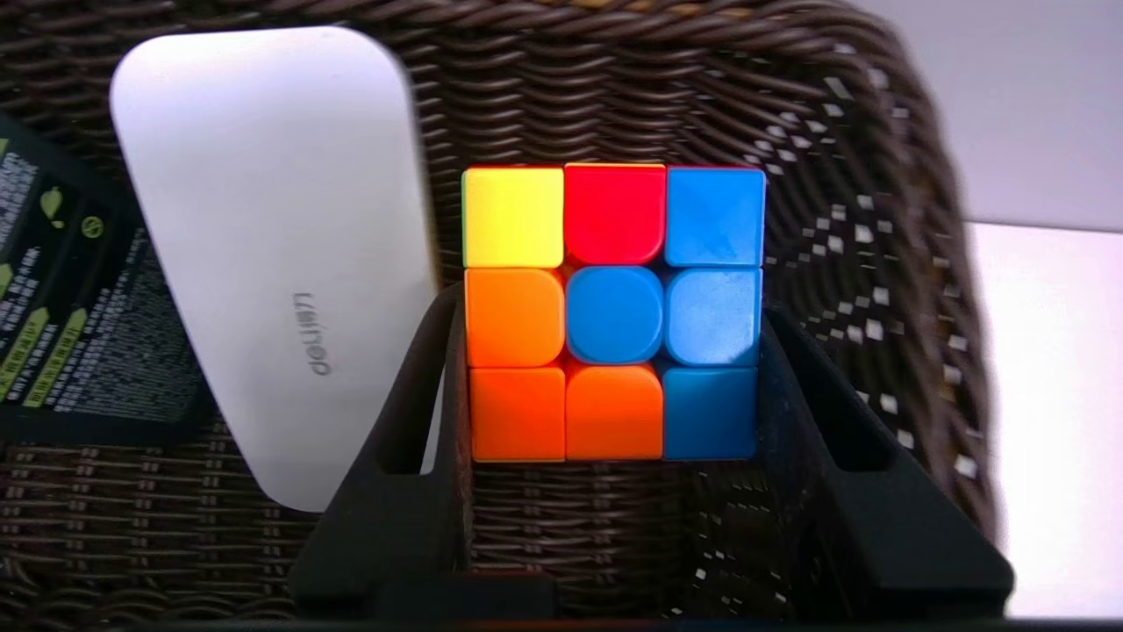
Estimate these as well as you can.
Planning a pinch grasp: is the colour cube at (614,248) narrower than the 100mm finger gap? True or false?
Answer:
true
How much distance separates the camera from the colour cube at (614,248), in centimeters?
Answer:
11.0cm
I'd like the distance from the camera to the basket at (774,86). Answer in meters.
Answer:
0.136m
